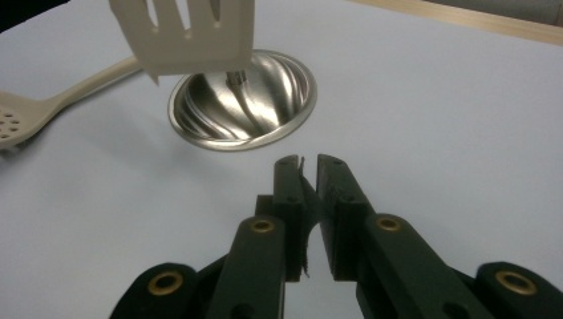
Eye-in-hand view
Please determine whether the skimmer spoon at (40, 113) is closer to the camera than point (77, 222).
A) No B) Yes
A
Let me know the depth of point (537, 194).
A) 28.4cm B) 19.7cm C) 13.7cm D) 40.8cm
B
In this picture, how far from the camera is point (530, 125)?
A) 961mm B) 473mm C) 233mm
C
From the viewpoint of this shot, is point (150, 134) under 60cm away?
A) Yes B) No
A
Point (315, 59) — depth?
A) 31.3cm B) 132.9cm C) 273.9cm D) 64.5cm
A
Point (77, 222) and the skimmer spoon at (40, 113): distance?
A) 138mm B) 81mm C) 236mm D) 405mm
A
